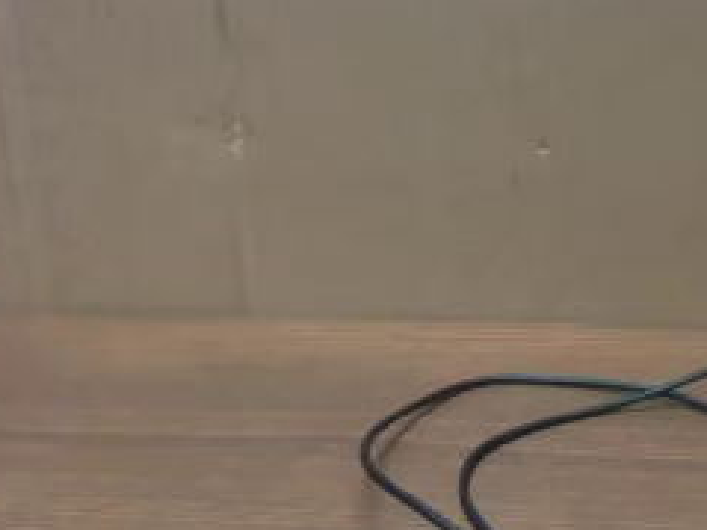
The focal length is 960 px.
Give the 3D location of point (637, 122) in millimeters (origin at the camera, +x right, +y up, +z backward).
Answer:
(173, 86, -575)

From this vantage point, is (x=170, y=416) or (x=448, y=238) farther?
(x=448, y=238)

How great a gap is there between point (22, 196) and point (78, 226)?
0.130 feet

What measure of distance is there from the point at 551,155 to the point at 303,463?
0.819 feet

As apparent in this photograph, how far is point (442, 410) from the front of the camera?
517 millimetres

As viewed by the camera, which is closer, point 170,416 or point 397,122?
point 170,416

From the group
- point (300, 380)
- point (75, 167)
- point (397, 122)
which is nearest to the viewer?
point (300, 380)

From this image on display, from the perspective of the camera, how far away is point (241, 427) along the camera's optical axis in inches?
20.12

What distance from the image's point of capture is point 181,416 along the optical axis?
52.5 centimetres

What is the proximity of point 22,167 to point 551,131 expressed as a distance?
337mm

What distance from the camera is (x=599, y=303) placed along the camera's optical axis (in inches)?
24.21

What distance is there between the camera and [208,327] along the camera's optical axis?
2.086 feet

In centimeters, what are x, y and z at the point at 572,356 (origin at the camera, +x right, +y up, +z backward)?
(13.4, -5.6, -57.4)

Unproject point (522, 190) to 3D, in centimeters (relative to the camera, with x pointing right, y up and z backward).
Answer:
(10.7, 4.6, -60.0)

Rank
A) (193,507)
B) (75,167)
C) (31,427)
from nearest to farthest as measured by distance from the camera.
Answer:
(193,507)
(31,427)
(75,167)

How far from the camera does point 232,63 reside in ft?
1.99

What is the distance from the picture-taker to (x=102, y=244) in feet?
2.16

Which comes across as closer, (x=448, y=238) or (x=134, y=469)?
(x=134, y=469)

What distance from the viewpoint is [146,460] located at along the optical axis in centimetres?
48.4

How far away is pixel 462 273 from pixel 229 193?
15.8cm

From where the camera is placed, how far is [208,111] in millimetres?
619

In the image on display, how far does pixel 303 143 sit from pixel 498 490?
268 millimetres

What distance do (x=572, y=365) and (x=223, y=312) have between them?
240 mm
